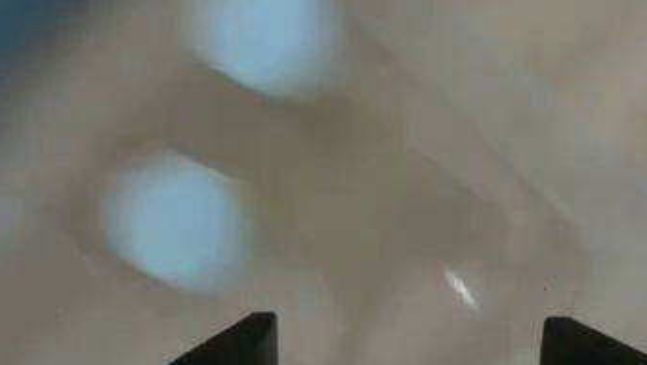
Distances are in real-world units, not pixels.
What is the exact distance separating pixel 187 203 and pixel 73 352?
0.063 metres

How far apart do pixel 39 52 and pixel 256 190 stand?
0.076 m

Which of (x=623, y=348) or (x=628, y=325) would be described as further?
(x=628, y=325)

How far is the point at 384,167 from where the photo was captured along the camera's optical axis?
7.55 inches

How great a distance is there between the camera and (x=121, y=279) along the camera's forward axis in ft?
0.653

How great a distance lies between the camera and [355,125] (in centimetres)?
19.1

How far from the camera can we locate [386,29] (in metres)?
0.189

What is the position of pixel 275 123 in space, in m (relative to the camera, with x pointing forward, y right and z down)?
(0.193, -0.014, -0.018)

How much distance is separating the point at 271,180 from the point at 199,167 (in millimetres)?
23

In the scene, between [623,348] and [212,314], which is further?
[212,314]

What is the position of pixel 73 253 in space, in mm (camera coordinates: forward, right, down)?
(199, -79, 23)

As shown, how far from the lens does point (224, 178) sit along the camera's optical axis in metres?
0.195

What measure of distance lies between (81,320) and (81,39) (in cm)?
8.7

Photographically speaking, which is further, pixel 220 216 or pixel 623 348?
pixel 220 216

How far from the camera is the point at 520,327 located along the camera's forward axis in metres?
0.192

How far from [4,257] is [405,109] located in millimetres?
134

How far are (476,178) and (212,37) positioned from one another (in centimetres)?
9.0

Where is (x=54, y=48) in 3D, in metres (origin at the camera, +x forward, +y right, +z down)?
(0.194, -0.080, -0.039)

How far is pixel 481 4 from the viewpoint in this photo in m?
0.187

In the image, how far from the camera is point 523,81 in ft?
0.617

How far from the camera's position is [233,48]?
0.192m
